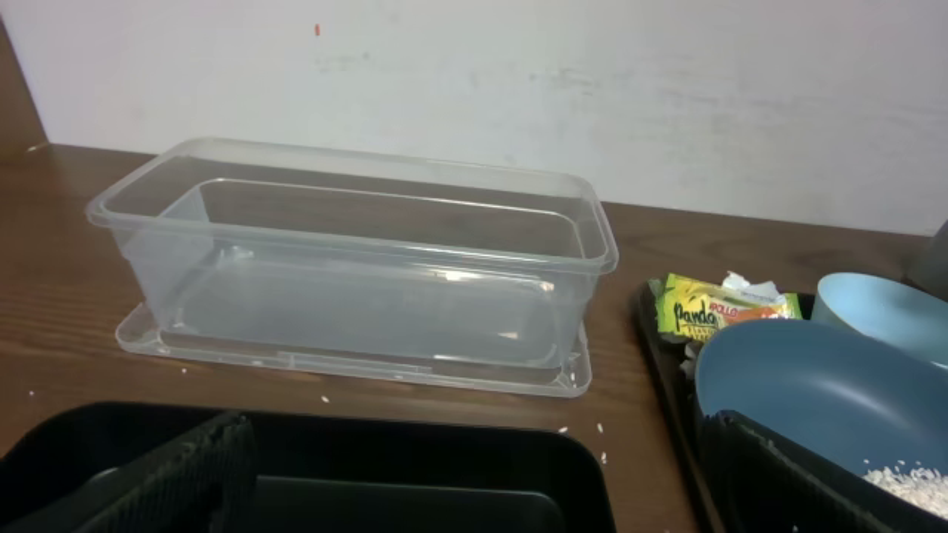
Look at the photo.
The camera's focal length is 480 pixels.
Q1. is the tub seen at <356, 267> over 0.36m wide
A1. No.

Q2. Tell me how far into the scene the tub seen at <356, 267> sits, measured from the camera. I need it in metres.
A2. Estimated at 0.291m.

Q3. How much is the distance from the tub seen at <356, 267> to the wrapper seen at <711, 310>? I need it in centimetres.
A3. About 25.4cm, straight-line.

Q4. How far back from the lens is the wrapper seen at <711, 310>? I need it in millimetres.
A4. Approximately 351mm.

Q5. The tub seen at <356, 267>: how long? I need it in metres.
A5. Somewhere around 0.294m.

